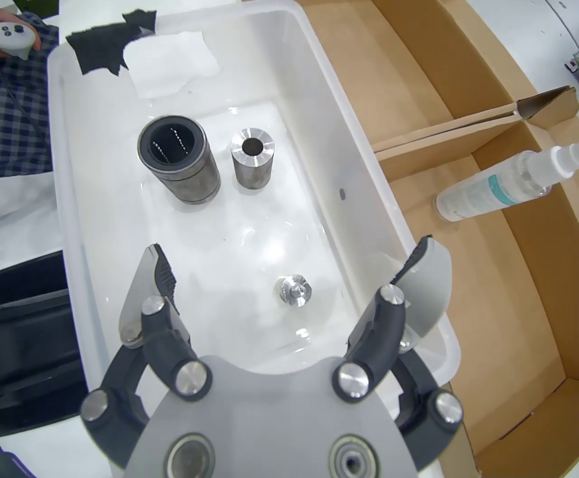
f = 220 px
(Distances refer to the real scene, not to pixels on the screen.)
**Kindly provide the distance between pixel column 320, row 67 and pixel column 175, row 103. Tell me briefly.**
About 153 mm apart.

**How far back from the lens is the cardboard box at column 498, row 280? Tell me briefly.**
Somewhere near 234 mm.

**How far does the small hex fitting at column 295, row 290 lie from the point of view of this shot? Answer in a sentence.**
It's roughly 203 mm from the lens.

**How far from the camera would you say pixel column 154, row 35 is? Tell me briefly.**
156 mm.

